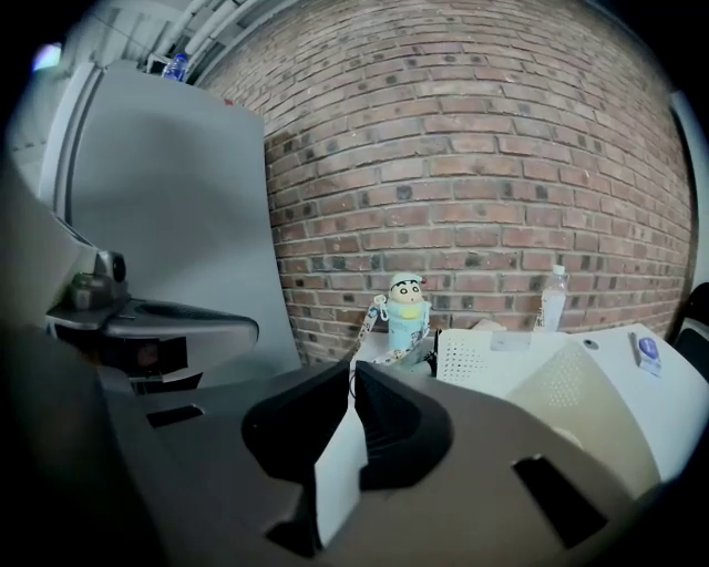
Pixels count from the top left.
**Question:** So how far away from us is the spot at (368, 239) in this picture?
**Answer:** Estimated at 0.451 m.

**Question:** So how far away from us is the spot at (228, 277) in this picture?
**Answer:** Estimated at 0.359 m.

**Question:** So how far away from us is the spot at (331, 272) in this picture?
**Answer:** Estimated at 0.525 m.

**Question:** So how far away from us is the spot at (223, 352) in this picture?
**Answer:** Estimated at 0.089 m.

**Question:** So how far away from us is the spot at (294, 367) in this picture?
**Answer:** Estimated at 0.581 m.

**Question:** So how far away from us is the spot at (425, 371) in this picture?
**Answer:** Estimated at 0.307 m.

